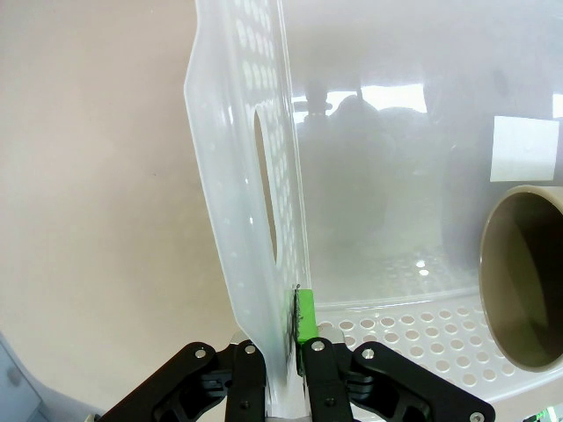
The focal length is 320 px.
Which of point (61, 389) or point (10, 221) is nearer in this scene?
point (10, 221)

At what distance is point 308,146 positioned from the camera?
0.169 meters

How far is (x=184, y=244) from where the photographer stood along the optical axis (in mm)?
194

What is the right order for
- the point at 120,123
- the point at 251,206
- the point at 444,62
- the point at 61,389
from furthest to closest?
the point at 61,389 → the point at 120,123 → the point at 444,62 → the point at 251,206

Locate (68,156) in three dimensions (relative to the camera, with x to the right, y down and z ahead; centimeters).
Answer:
(-14.6, -4.1, 18.3)

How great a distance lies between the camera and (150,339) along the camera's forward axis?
0.781 ft

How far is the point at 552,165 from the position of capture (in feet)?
0.504

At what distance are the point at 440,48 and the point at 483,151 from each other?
6.5cm

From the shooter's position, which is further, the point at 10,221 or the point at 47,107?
the point at 10,221

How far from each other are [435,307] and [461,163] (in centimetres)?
9.4

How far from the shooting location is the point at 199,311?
0.705ft

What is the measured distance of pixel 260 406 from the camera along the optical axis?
3.05 inches

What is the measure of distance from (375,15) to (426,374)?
16.3cm

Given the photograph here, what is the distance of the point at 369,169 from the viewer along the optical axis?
0.171m

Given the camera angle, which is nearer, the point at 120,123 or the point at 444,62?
the point at 444,62

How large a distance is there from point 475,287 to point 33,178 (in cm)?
33.8

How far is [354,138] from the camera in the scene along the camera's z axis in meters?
0.165

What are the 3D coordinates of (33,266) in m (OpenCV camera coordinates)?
(-0.235, 0.049, 0.235)

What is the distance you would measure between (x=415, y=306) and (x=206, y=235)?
14.4 cm

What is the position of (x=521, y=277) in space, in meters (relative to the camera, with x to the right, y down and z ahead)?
(0.154, 0.039, 0.160)

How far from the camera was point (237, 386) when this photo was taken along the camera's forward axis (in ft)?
0.278

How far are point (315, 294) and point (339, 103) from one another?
12.1cm

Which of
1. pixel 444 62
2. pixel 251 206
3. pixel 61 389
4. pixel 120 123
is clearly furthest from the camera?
pixel 61 389
